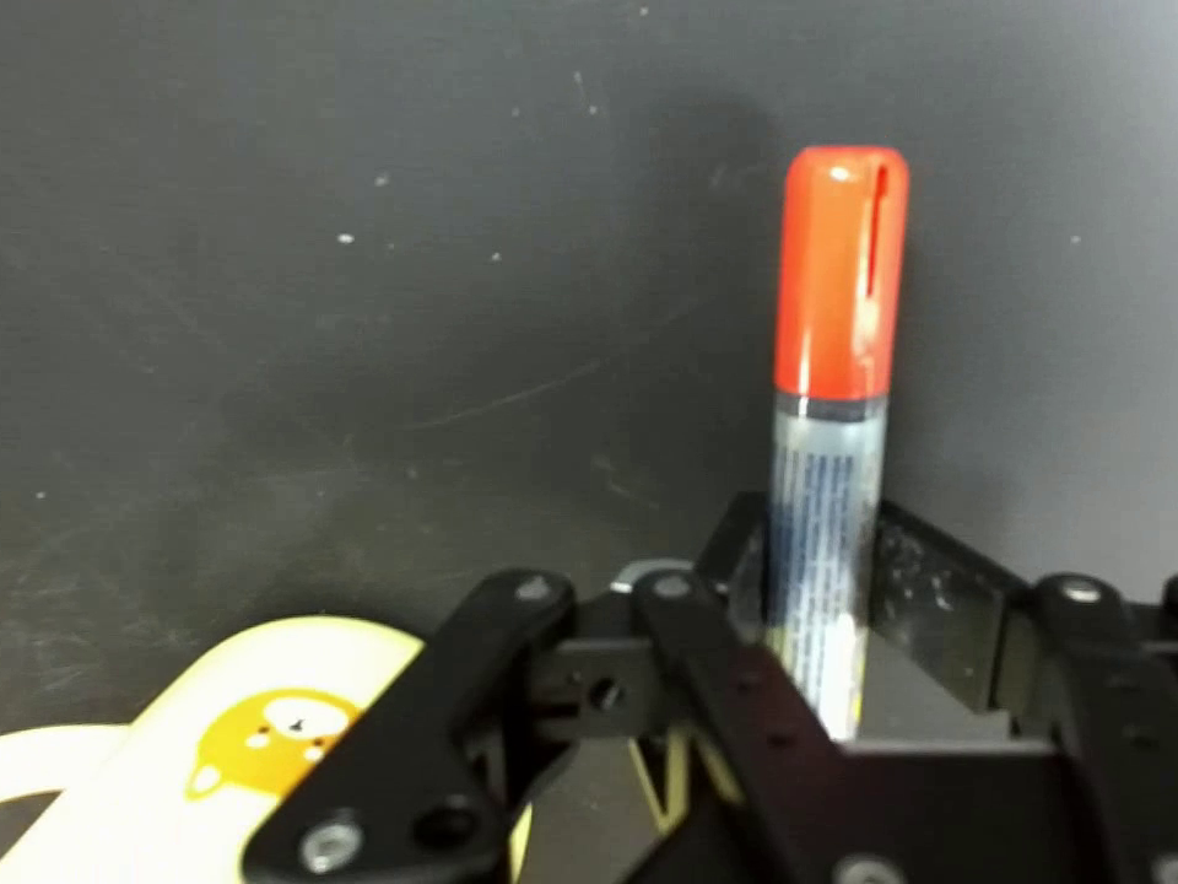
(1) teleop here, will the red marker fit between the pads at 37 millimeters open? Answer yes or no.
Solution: Yes.
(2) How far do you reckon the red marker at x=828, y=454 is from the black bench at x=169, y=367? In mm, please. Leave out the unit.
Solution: 132
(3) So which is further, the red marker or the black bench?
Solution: black bench
